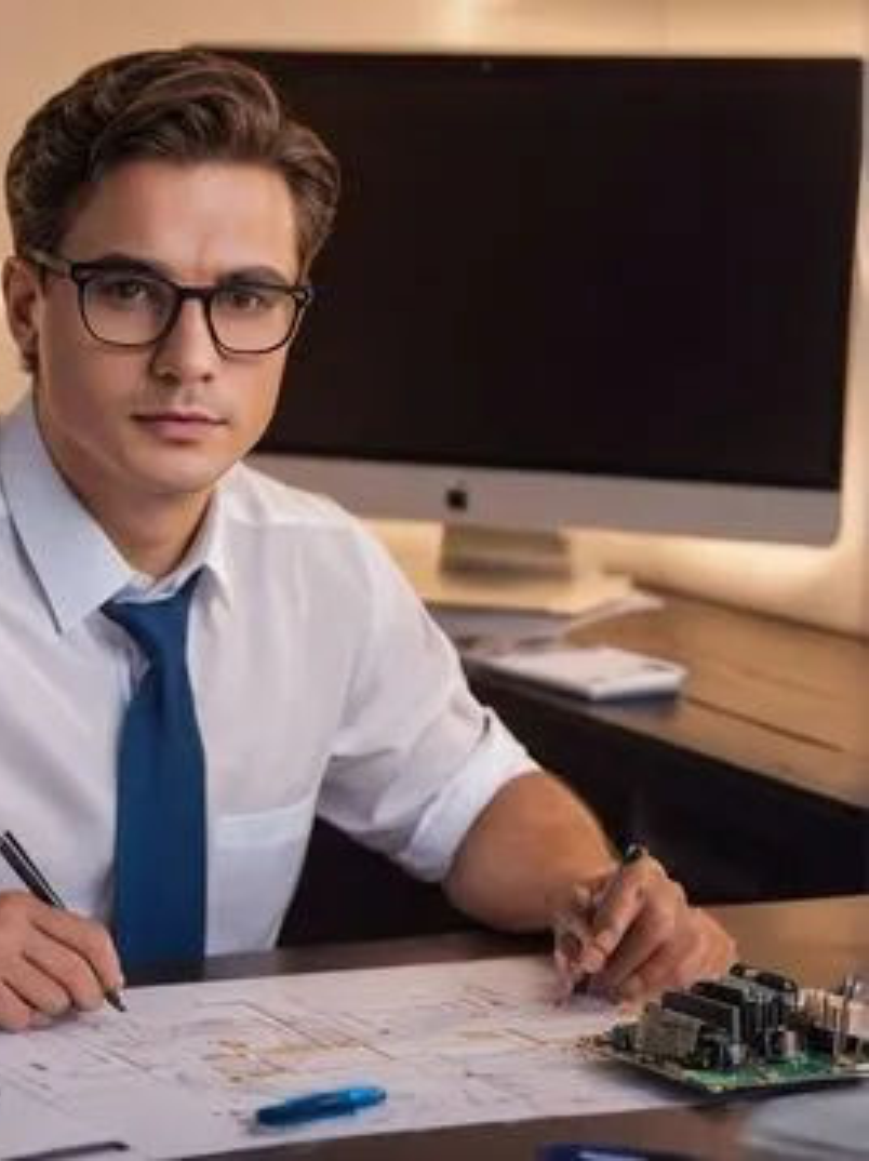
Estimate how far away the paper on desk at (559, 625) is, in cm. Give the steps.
Edges: (436, 621), (662, 605)
Physical size across the view ≈ 19.7 cm
Apparent size = √((662 - 436)² + (621 - 605)²) = 227 px
Focal length ≈ 3840 px
Depth = focal length × physical size / apparent size = 3840 × 19.7 / 227 = 333.3 cm
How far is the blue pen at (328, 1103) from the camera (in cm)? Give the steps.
Edges: (253, 1117), (387, 1093)
Physical size across the view ≈ 6.8 cm
Apparent size = √((387 - 253)² + (1117 - 1093)²) = 136 px
Depth = focal length × physical size / apparent size = 3840 × 6.8 / 136 = 192.0 cm
